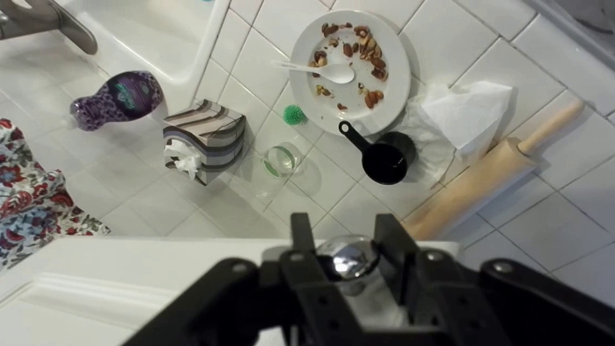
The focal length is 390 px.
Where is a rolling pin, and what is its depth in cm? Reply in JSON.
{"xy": [477, 186], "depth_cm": 60.0}
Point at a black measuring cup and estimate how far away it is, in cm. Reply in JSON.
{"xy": [384, 164], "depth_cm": 65.3}
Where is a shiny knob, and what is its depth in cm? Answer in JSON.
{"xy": [349, 257], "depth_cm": 18.1}
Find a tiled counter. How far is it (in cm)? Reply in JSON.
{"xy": [452, 42], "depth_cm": 57.1}
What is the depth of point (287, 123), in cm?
79.3
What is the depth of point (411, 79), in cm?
62.3
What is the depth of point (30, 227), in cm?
67.1
